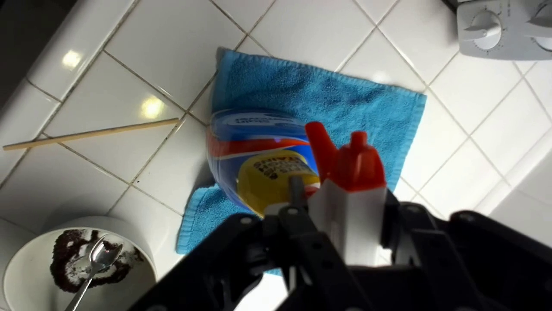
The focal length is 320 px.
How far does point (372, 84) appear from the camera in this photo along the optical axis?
401 millimetres

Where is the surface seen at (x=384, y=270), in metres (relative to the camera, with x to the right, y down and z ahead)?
(0.032, 0.034, 0.096)

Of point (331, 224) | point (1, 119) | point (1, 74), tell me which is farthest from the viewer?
point (1, 74)

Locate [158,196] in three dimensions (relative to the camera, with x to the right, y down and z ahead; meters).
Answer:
(-0.147, 0.048, 0.388)

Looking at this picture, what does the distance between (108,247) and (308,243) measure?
1.185 ft

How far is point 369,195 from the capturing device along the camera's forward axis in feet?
0.440

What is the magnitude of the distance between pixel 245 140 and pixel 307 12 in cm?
19.3

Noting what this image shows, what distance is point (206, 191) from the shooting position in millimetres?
395

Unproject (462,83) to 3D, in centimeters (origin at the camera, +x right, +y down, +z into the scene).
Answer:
(25.2, -10.2, 43.3)

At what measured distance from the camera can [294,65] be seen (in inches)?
14.60

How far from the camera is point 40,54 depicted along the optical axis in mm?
318

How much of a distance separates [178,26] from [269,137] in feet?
0.576

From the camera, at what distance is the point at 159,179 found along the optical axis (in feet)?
1.252

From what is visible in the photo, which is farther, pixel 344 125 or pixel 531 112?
pixel 531 112

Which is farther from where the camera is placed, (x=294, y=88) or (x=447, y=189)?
(x=447, y=189)

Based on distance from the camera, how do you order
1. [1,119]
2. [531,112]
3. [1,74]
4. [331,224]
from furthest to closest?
1. [1,74]
2. [531,112]
3. [1,119]
4. [331,224]

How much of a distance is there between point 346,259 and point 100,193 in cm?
33.2

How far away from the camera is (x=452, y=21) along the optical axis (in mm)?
402

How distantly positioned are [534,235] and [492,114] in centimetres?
18.5

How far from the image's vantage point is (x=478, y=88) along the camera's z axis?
0.442m

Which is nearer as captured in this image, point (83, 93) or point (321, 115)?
point (83, 93)

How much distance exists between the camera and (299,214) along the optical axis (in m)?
0.125

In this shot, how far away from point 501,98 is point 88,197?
1.850ft
